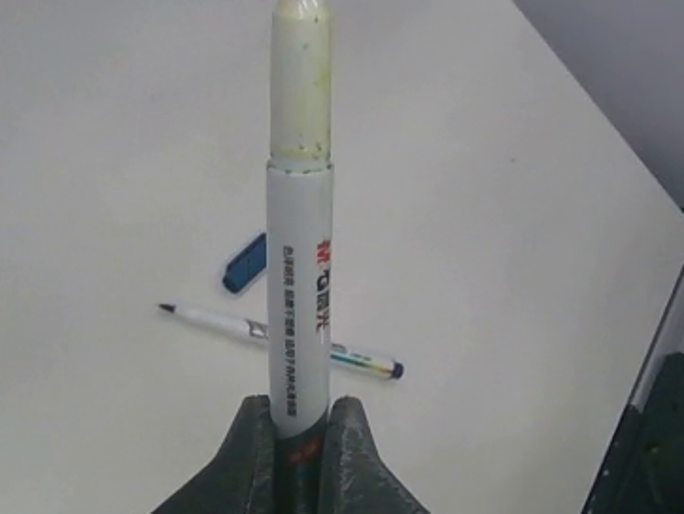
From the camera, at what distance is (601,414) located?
482mm

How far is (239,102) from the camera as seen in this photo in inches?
16.26

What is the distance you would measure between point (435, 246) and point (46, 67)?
23.8 centimetres

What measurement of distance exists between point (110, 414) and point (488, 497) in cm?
21.5

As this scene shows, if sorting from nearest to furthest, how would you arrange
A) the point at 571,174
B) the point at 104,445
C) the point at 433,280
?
1. the point at 104,445
2. the point at 433,280
3. the point at 571,174

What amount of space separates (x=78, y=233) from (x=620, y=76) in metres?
0.499

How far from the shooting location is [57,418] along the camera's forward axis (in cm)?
29.9

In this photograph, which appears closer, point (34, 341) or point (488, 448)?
point (34, 341)

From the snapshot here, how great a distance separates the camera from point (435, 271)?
447 millimetres

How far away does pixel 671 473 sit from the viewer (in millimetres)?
447

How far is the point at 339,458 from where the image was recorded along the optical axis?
0.107m

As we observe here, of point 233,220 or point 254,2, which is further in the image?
point 254,2

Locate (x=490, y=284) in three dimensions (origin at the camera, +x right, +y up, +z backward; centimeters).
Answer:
(9.5, -1.8, -46.9)

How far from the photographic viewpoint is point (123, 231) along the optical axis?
1.138ft

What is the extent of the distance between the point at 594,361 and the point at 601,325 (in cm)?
3.1

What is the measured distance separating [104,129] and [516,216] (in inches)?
11.06

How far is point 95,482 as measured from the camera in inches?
11.70

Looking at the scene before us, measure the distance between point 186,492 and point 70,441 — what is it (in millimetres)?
227

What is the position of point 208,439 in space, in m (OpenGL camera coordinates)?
(-0.060, -0.083, -0.330)

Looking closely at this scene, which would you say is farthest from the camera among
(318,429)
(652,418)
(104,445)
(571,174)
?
(571,174)

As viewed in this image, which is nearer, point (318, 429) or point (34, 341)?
point (318, 429)

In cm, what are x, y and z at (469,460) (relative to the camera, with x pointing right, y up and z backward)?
(7.2, -11.4, -40.8)

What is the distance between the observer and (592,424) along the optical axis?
47.4 cm
